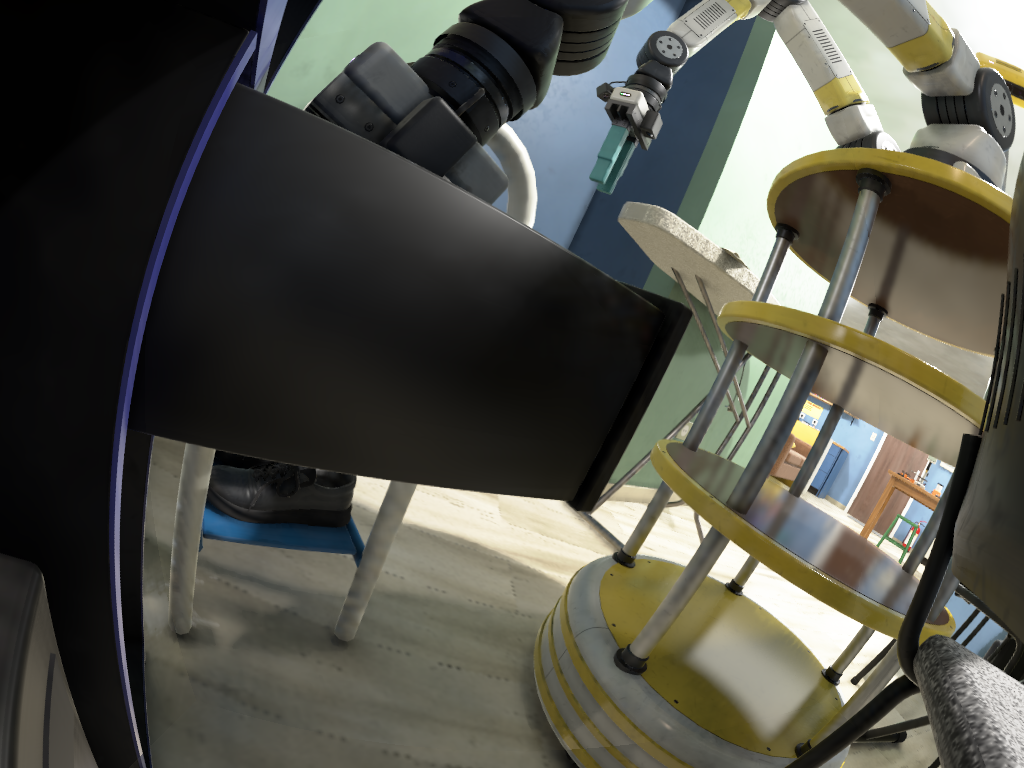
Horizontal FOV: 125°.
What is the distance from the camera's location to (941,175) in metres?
0.310

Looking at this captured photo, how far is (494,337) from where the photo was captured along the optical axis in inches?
7.90

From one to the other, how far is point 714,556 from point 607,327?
1.217 feet

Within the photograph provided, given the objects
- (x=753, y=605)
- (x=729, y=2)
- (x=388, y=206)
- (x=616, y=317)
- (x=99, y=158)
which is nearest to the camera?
(x=99, y=158)

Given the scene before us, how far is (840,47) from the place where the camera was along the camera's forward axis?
4.605ft

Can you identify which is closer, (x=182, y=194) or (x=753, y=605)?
(x=182, y=194)

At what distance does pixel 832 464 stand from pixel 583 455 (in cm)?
711.9

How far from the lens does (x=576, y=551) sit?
4.014ft

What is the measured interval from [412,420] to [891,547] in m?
6.698

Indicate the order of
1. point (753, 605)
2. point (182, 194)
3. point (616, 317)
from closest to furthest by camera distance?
1. point (182, 194)
2. point (616, 317)
3. point (753, 605)

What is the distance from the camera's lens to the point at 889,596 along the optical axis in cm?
37.2

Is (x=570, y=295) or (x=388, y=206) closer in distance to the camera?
(x=388, y=206)

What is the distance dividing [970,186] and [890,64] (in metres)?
2.041

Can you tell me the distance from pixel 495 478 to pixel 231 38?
0.216 meters

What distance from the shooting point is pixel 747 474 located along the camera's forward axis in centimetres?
46.2

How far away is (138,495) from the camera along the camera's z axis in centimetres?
31.3

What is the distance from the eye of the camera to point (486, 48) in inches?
7.73

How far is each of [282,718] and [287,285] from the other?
0.545m

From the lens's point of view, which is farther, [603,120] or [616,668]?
[603,120]

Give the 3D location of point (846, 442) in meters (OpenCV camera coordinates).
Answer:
(5.143, 0.900, 5.879)

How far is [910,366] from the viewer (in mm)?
331

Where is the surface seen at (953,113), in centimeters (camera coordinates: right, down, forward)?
(58.6, -35.9, 34.3)

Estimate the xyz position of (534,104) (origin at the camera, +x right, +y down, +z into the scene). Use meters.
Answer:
(0.014, -0.171, 0.250)
